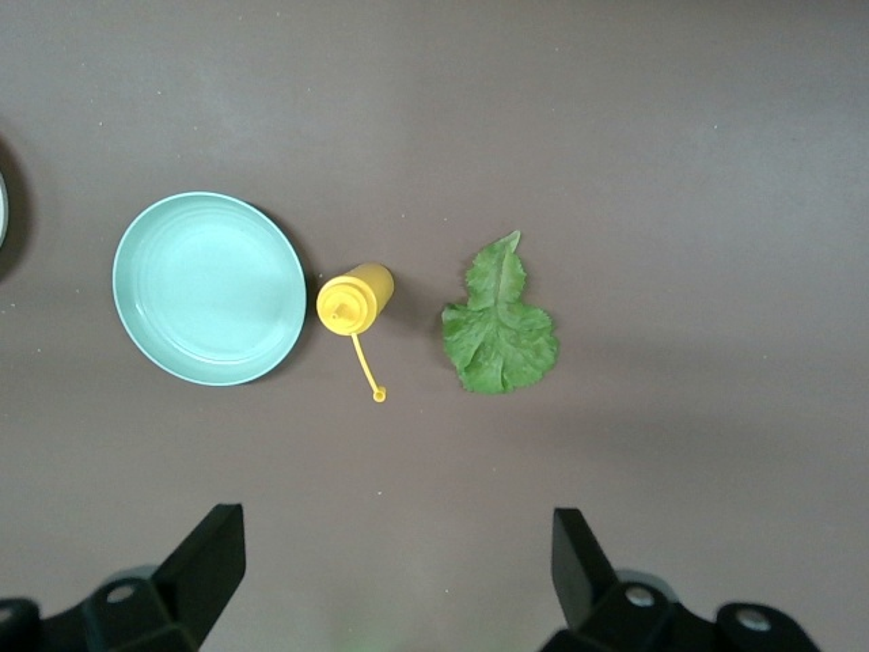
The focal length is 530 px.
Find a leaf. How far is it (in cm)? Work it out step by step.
Location: (498, 340)
Edge pixels: (472, 266), (517, 385)
Apparent span = sqrt((517 - 472)^2 + (385 - 266)^2) = 127 px
Physical span ≈ 13.7 cm
Depth = focal length * physical span / apparent span = 530 * 13.7 / 127 = 57.2 cm
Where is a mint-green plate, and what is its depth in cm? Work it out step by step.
Location: (207, 277)
Edge pixels: (125, 232), (292, 344)
Apparent span = sqrt((292 - 125)^2 + (344 - 232)^2) = 201 px
Physical span ≈ 19.7 cm
Depth = focal length * physical span / apparent span = 530 * 19.7 / 201 = 51.9 cm
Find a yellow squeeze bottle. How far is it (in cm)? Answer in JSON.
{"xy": [355, 298], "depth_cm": 40.0}
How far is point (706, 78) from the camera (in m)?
0.497
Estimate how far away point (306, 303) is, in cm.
53.3
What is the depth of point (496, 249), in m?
0.533
